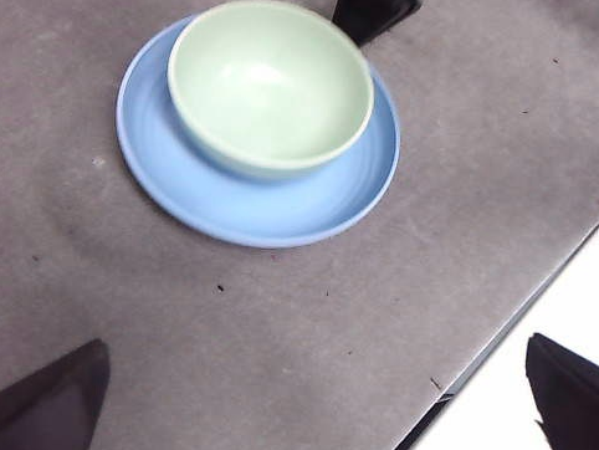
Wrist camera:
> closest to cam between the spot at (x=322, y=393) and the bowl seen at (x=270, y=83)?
The nearer one is the spot at (x=322, y=393).
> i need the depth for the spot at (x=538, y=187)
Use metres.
The spot at (x=538, y=187) sits about 0.457 m away.
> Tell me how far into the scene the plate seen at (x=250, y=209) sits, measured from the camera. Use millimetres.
405 mm.
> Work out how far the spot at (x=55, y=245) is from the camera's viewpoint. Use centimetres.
39.1 cm.
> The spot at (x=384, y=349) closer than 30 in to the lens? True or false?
true
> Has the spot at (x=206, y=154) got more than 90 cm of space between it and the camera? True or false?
false
